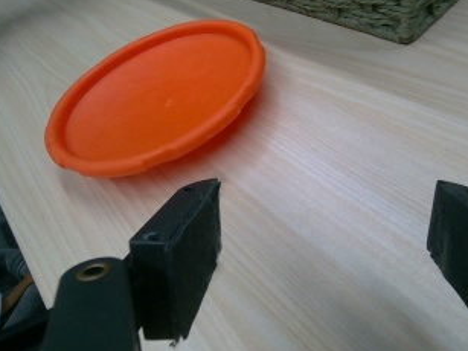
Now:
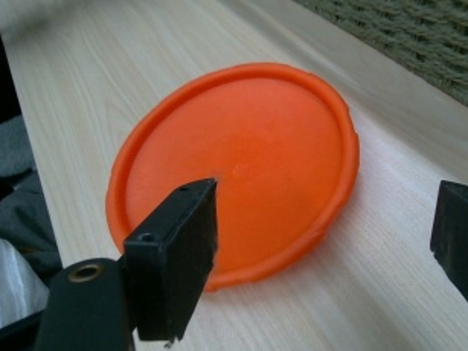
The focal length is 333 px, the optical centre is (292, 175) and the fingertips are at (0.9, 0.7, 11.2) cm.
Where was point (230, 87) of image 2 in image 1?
[159, 47]
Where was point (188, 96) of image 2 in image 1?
[120, 61]
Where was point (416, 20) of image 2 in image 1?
out of view
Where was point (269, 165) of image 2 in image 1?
[196, 93]
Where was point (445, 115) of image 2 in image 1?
[338, 38]
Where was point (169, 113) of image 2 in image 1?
[103, 76]
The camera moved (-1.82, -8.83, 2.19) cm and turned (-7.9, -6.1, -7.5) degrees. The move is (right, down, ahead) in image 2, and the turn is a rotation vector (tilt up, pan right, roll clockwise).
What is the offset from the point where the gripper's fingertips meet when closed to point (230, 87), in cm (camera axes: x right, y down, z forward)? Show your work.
Same point in image 1: (159, 47)
Lens distortion: small
With the camera's turn undone = (159, 47) rotated by (7.9, 6.1, 7.5) degrees = (212, -18)
Shift in y = -18 - 87 = -105 px
Pixels from centre = -18 - 175 = -193 px
Depth = (focal length * move down - pixels from centre * move ahead) / shift = (333 * (-8.83) - (-193) * 2.19) / (-105) = (-2940.39 - (-422.67)) / (-105) = -2517.72 / (-105) = 24.0 cm
Right of the camera = (x - centre x) * depth / focal length = (230 - 292) * 24.0 / 333 = -4.5 cm
Down from the camera = (y - centre y) * depth / focal length = (87 - 175) * 24.0 / 333 = -6.3 cm
Offset = (right, down, depth) - fingertips = (-4.5, -6.3, 24.0) - (0.9, 0.7, 11.2) = (-5.4, -7.0, 12.8) cm
If I closed now, would that point be between the fingertips? no
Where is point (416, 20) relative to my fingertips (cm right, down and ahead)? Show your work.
Same point in image 1: out of view, so can't triangulate
Estimated depth ≈ 18.6 cm
Right of the camera = (x - centre x) * depth / focal length = (416 - 292) * 18.6 / 333 = 6.9 cm
Down from the camera = (y - centre y) * depth / focal length = (20 - 175) * 18.6 / 333 = -8.7 cm
Offset = (right, down, depth) - fingertips = (6.9, -8.7, 18.6) - (0.9, 0.7, 11.2) = (6.0, -9.4, 7.4) cm
If I closed now, would that point be between the fingertips? no
